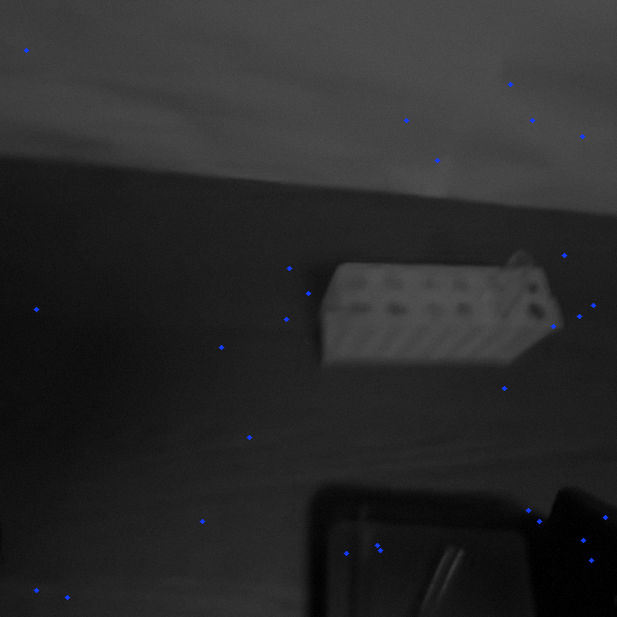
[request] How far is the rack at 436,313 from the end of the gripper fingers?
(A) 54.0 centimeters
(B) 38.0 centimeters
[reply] B
